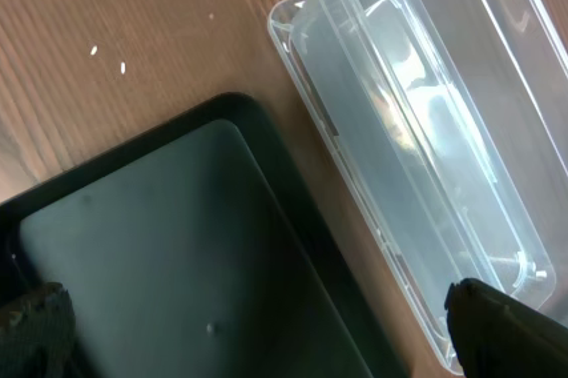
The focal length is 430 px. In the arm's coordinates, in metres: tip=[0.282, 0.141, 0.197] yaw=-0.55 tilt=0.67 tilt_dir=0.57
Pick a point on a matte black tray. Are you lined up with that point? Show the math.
Matte black tray: pixel (176, 230)
Where the gripper would land if it went straight down: (153, 240)
Gap right in the picture ≈ 0.015 m
Gap up in the picture ≈ 0.006 m
Picture right, in the arm's axes = (cos(yaw), sin(yaw)) = (cos(-0.55), sin(-0.55)) = (0.853, -0.523)
Picture up, in the arm's axes = (-sin(yaw), cos(yaw)) = (0.523, 0.853)
Move = gap right × picture right + gap up × picture up = 0.015 × (0.853, -0.523) + 0.006 × (0.523, 0.853) = (0.016, -0.003) m
New position = tip + move = (0.282, 0.141) + (0.016, -0.003) = (0.298, 0.138) m
Length of the move = √(0.016² + (-0.003)²) = 0.016 m
Lined up (within 0.02 m)? 0.016 < 0.02, so yes
